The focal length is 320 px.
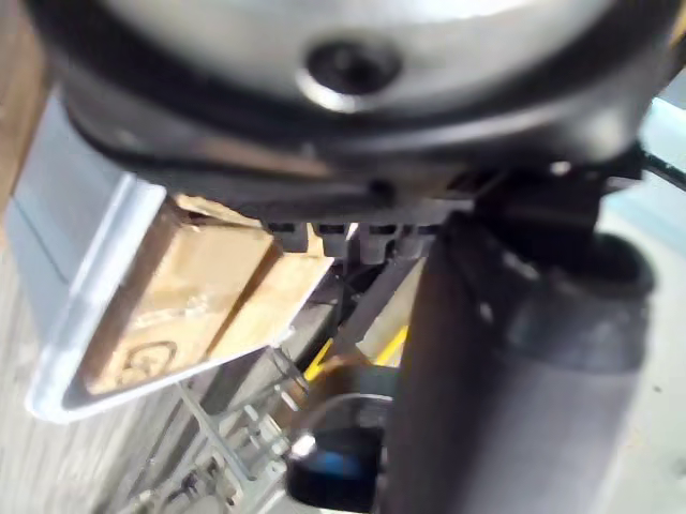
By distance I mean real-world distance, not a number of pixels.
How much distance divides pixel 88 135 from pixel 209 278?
383mm

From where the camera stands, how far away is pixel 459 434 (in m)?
0.049

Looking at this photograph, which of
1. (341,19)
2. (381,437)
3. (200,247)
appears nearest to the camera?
(341,19)

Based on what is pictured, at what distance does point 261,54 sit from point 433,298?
4.2 cm

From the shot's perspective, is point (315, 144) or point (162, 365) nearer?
point (315, 144)

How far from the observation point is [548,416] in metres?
0.043

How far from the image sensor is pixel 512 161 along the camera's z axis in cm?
4.6

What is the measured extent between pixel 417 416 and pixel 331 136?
4.9 cm

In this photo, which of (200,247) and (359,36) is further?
(200,247)

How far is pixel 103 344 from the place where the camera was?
0.365 m

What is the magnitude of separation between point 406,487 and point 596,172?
62 mm

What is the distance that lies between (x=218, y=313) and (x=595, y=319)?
49.5 cm

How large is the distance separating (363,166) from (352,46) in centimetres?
1.4

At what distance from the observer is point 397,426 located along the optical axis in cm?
6.8

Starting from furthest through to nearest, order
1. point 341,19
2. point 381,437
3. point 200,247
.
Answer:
point 200,247
point 381,437
point 341,19

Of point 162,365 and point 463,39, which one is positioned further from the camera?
point 162,365

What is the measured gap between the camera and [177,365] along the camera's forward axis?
484mm

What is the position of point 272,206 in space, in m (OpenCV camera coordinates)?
(-0.019, -0.015, 0.071)

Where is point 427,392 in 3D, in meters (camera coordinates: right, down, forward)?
(0.012, 0.020, 0.055)

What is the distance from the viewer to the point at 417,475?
0.189ft

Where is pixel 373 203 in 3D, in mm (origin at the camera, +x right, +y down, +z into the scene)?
(3, -15, 66)

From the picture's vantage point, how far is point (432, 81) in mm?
40

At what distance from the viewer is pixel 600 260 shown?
0.043m
